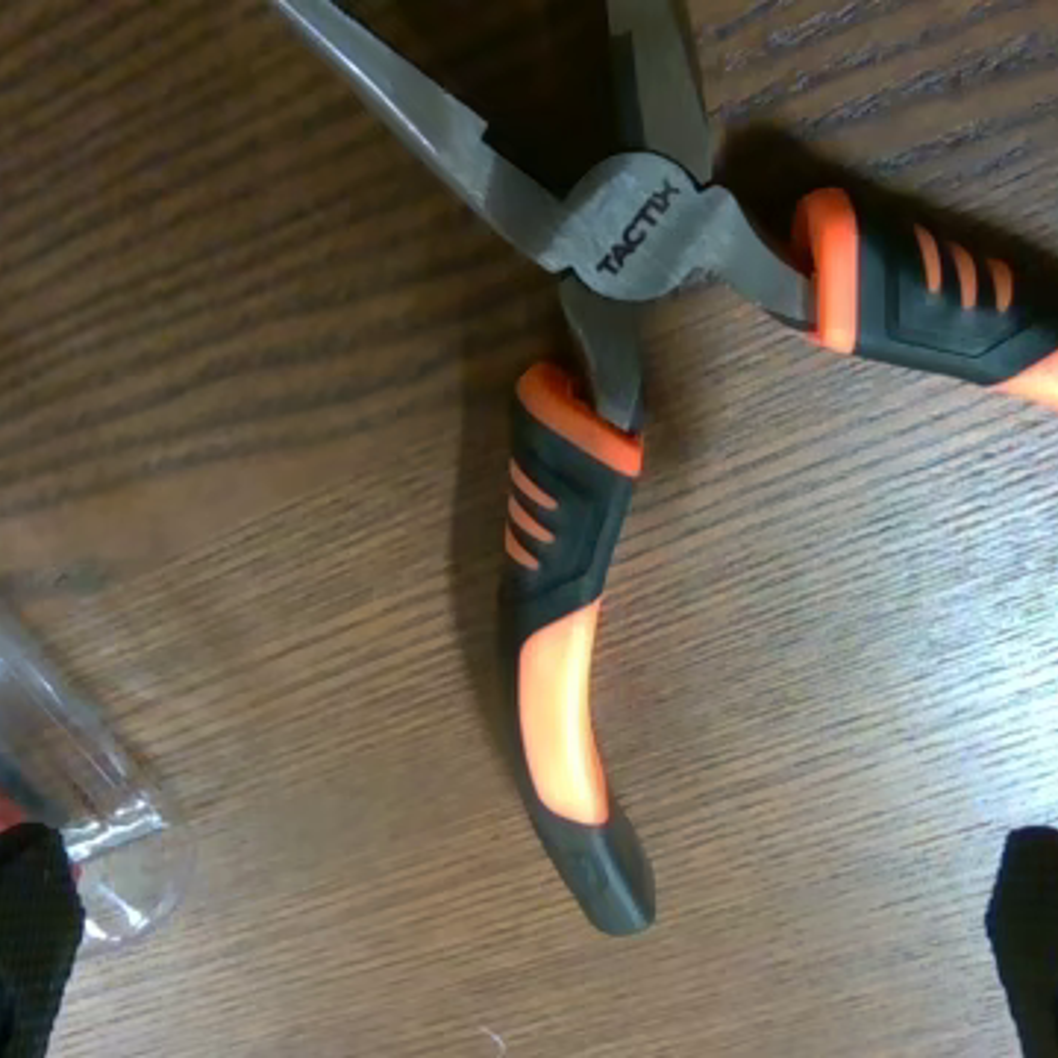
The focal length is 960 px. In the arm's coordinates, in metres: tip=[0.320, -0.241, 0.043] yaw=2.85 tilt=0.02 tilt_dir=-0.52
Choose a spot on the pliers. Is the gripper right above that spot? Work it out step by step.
Pliers: at (609, 442)
Going straight down, the gripper lands at: (535, 678)
Error right in the picture ≈ 0.008 m
Error up in the picture ≈ 0.033 m
Picture right, in the arm's axes = (cos(yaw), sin(yaw)) = (cos(2.85), sin(2.85)) = (-0.958, 0.287)
Picture up, in the arm's axes = (-sin(yaw), cos(yaw)) = (-0.287, -0.958)
Move = error right · picture right + error up · picture up = 0.008 · (-0.958, 0.287) + 0.033 · (-0.287, -0.958) = (-0.017, -0.029) m
Target = tip + move = (0.320, -0.241) + (-0.017, -0.029) = (0.303, -0.270) m
Distance to move = √((-0.017)² + (-0.029)²) = 0.034 m
Lined up (within 0.02 m)? 0.034 ≥ 0.02, so no
